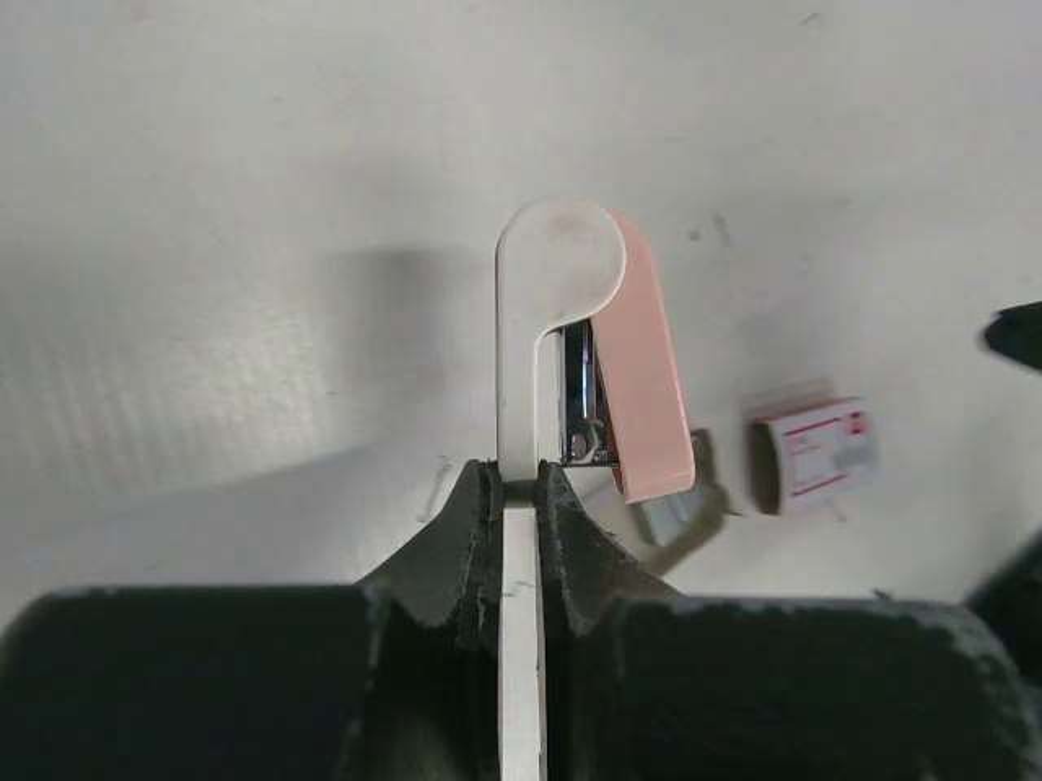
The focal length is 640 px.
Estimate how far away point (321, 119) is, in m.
0.17
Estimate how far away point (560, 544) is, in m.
0.09
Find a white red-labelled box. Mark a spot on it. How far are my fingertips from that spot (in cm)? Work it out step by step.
Where the fingertips would meet: pixel (522, 474), depth ≈ 14.9 cm
White red-labelled box: pixel (816, 451), depth ≈ 26.3 cm
Ahead = object depth - fingertip depth = 26.3 - 14.9 = 11.4 cm
Right of the fingertips ≈ 12.2 cm
Down from the fingertips ≈ 0.5 cm
Total distance = sqrt(ahead^2 + right^2 + down^2) = sqrt(11.4^2 + 12.2^2 + 0.5^2) = 16.7 cm
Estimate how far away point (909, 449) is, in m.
0.33
